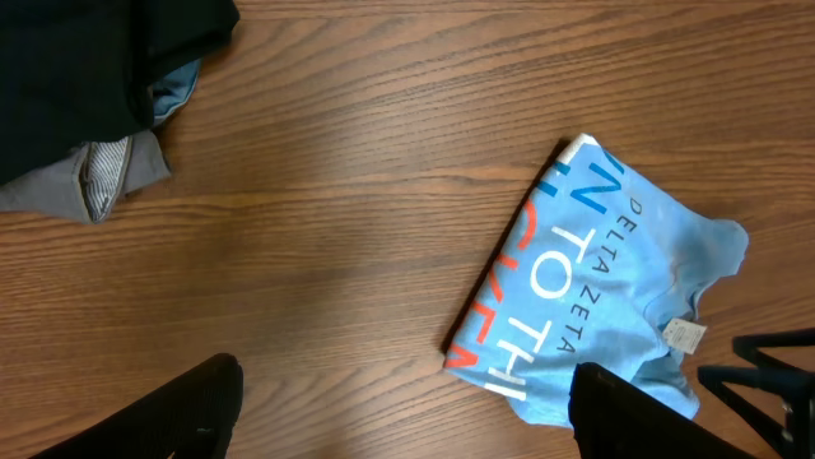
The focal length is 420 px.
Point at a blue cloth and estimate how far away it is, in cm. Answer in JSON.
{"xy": [613, 259], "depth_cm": 34.5}
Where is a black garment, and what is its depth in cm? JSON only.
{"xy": [89, 50], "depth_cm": 18.0}
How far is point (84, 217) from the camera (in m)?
0.24
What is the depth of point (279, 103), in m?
0.31
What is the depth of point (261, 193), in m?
0.32
